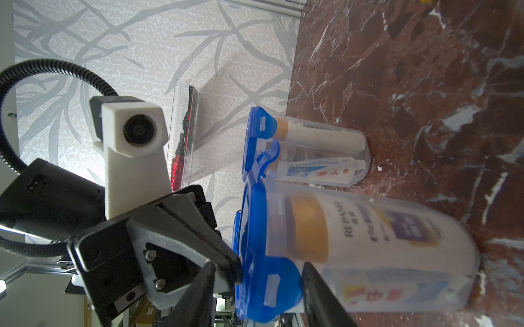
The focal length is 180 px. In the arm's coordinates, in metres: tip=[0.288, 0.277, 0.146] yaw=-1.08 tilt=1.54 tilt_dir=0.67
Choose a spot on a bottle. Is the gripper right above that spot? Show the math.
Bottle: pixel (383, 235)
Going straight down, the gripper lands at: (352, 279)
Error right in the image ≈ 0.016 m
Error up in the image ≈ 0.017 m
Image right, in the arm's axes = (cos(yaw), sin(yaw)) = (cos(-1.08), sin(-1.08)) = (0.471, -0.882)
Image up, in the arm's axes = (-sin(yaw), cos(yaw)) = (0.882, 0.471)
Move = error right · image right + error up · image up = 0.016 · (0.471, -0.882) + 0.017 · (0.882, 0.471) = (0.023, -0.006) m
New position = tip + move = (0.288, 0.277) + (0.023, -0.006) = (0.311, 0.271) m
Distance to move = √(0.023² + (-0.006)²) = 0.024 m
Lined up (within 0.02 m)? 0.024 ≥ 0.02, so no
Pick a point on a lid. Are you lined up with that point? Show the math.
Lid: pixel (252, 223)
Going straight down, the gripper lands at: (352, 279)
Error right in the image ≈ 0.017 m, ignoring height (the point only appears left of the landing spot because of the viewpoint)
Error up in the image ≈ 0.013 m
Image right, in the arm's axes = (cos(yaw), sin(yaw)) = (cos(-1.08), sin(-1.08)) = (0.471, -0.882)
Image up, in the arm's axes = (-sin(yaw), cos(yaw)) = (0.882, 0.471)
Move = error right · image right + error up · image up = 0.017 · (0.471, -0.882) + 0.013 · (0.882, 0.471) = (0.019, -0.009) m
New position = tip + move = (0.288, 0.277) + (0.019, -0.009) = (0.307, 0.268) m
Distance to move = √(0.019² + (-0.009)²) = 0.021 m
Lined up (within 0.02 m)? 0.021 ≥ 0.02, so no
